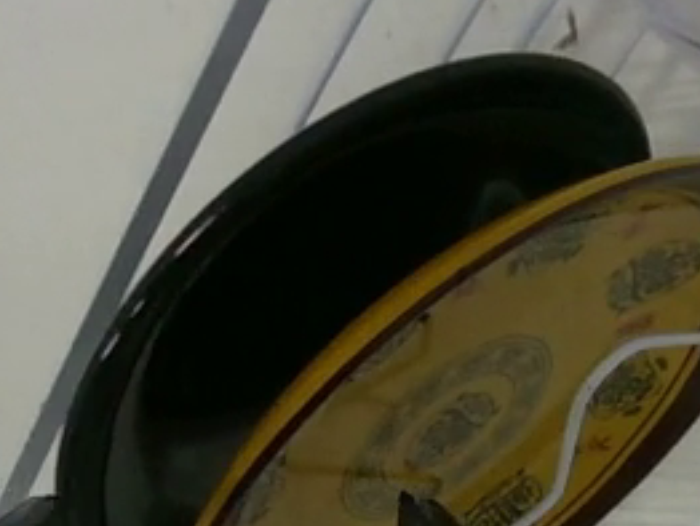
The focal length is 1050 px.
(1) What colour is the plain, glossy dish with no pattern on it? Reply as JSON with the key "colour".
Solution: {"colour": "black"}
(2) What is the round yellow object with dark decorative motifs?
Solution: It looks like a patterned plate.
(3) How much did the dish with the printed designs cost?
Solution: Can't tell from the photo.
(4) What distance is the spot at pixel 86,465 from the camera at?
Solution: 18.5 cm
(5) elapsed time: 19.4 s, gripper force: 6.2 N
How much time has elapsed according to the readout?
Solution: The elapsed time is 19.4 s.
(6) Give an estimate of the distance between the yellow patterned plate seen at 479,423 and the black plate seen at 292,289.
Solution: 6.4 cm
